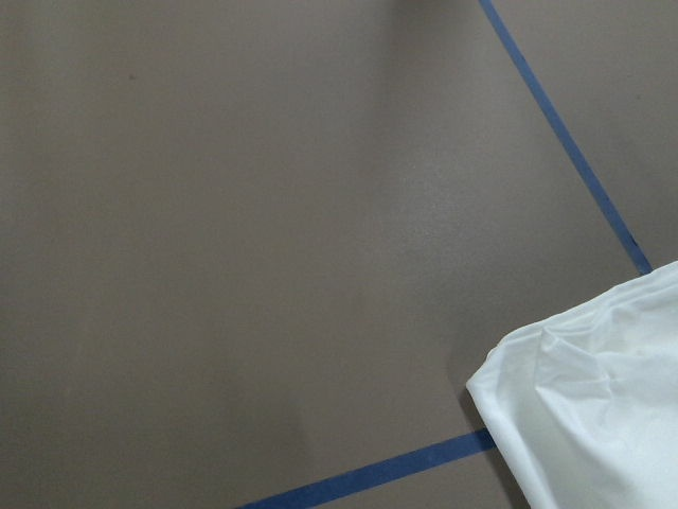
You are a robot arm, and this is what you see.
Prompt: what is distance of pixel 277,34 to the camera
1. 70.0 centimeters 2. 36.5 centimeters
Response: 2

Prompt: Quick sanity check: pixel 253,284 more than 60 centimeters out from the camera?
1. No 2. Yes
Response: 1

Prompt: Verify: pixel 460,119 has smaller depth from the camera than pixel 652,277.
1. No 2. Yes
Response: 1

